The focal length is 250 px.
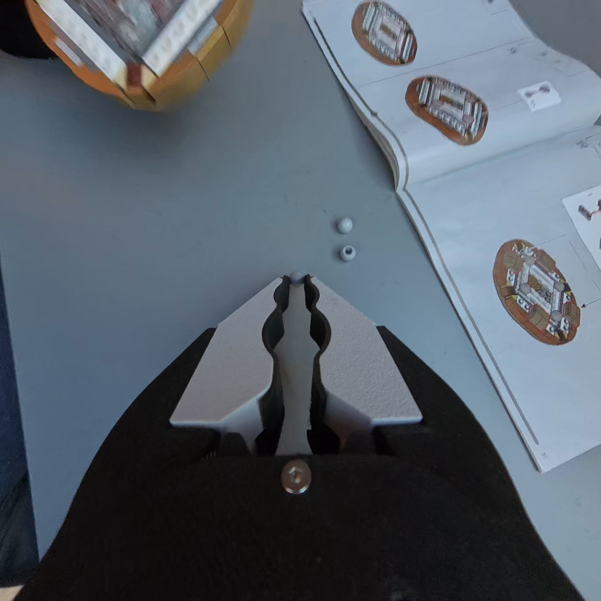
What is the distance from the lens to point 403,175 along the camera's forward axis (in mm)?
174

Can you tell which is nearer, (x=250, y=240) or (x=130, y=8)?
(x=130, y=8)

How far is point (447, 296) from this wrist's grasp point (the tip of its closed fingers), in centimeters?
10.3

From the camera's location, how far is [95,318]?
16.0cm

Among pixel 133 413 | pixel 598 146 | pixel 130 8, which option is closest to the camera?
pixel 133 413

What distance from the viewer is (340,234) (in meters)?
0.176

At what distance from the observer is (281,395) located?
142 millimetres

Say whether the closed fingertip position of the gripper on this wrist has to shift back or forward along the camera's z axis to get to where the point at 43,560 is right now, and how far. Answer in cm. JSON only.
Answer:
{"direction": "back", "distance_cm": 11.0}

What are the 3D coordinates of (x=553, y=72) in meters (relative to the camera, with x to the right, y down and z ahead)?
(0.193, -0.174, 0.192)

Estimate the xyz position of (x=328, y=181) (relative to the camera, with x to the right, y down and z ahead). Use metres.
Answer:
(0.021, -0.087, 0.184)

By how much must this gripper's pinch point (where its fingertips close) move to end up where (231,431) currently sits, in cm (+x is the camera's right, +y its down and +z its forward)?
(-1.6, 4.6, -8.9)

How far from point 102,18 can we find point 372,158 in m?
0.162

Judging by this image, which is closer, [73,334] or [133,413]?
[133,413]

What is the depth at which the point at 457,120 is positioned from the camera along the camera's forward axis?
178 millimetres

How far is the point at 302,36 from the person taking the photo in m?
0.210

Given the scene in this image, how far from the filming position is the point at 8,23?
18.3cm

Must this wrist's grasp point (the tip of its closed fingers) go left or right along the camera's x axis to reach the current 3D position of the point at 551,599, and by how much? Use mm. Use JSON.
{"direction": "right", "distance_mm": 40}

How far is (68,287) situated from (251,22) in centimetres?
25.4

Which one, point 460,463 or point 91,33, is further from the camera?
point 91,33

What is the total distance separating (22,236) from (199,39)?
171 millimetres

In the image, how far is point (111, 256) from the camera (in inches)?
6.63

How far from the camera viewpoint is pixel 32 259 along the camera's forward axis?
16.6cm

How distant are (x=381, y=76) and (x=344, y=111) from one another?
43 millimetres

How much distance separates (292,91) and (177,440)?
0.243 metres

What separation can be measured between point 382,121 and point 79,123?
223 mm

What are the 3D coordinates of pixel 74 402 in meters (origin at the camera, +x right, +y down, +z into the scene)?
(-0.135, 0.060, 0.150)

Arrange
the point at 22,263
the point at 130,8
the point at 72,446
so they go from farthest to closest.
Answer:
the point at 22,263
the point at 72,446
the point at 130,8
